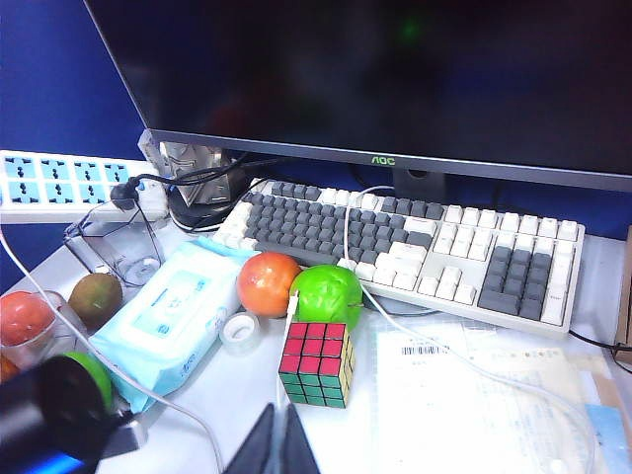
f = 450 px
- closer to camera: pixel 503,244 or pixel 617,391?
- Pixel 617,391 is closer to the camera.
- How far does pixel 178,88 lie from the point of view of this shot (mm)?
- 490 millimeters from the camera.
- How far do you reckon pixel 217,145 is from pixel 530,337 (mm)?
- Roughly 400 millimeters in a straight line.
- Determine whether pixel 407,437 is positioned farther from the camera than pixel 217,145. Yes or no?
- no
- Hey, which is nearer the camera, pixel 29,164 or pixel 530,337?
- Closer: pixel 530,337
